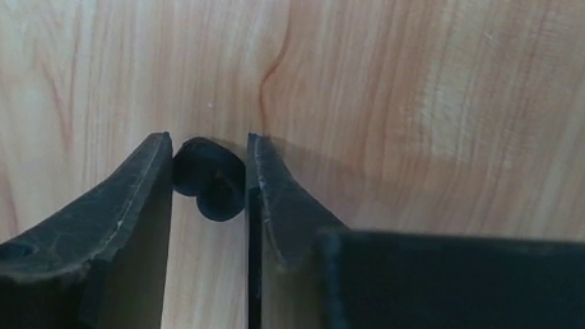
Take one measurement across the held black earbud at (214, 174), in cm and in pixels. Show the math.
Actual size ≈ 1.6 cm
Edges: (195, 196), (233, 153)
Apparent size = √((233 - 195)² + (196 - 153)²) = 57 px
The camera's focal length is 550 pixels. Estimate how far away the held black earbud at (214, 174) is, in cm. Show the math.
Distance = focal length × actual size / apparent size = 550 × 1.6 / 57 = 15.4 cm
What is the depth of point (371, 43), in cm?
13.4
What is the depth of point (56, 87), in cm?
16.9
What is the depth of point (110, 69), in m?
0.161
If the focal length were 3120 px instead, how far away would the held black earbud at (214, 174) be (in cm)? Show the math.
Distance = focal length × actual size / apparent size = 3120 × 1.6 / 57 = 87.6 cm
